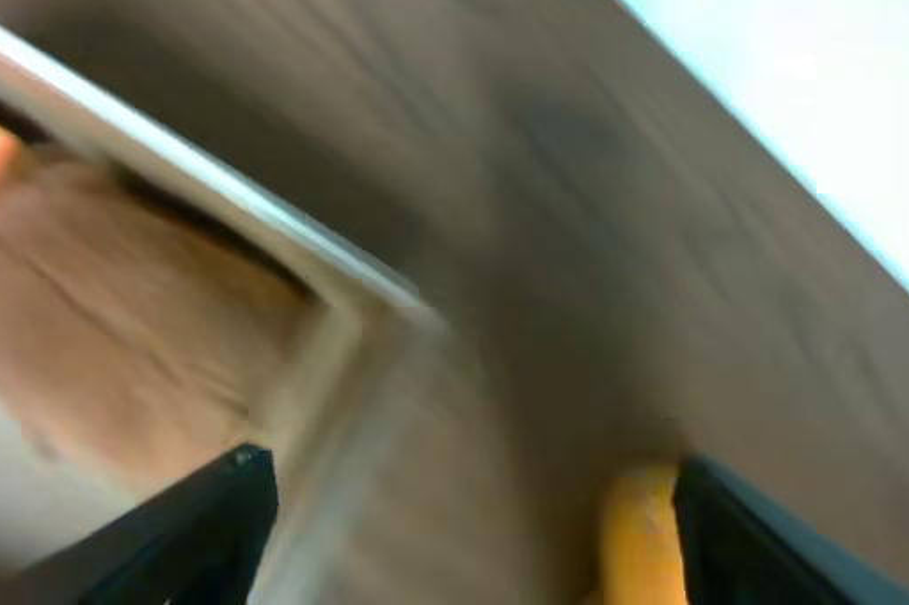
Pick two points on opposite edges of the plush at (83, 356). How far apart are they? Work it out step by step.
Physical span: about 9.3 cm
Edges: (33, 439), (166, 221)
Span in pixels = sqrt((166 - 33)^2 + (439 - 221)^2) = 255 px
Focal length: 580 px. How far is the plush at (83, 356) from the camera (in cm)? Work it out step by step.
Depth = focal length * physical span / span in pixels = 580 * 9.3 / 255 = 21.2 cm
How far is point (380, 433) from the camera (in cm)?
26.3
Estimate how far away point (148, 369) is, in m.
0.225
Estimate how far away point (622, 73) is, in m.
0.342
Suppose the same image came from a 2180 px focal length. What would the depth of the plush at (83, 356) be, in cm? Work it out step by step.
Depth = focal length * physical span / span in pixels = 2180 * 9.3 / 255 = 79.5 cm
